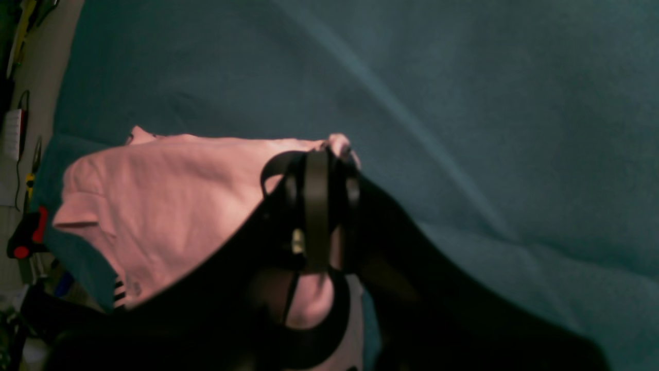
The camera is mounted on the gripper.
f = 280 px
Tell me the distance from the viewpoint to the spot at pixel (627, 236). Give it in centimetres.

~10.3 cm

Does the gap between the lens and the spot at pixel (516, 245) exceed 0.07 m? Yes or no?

Yes

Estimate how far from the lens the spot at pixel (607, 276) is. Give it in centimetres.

~10.6 cm

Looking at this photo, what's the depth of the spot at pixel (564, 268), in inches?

~4.4 in

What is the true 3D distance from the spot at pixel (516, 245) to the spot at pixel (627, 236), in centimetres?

~3.6 cm

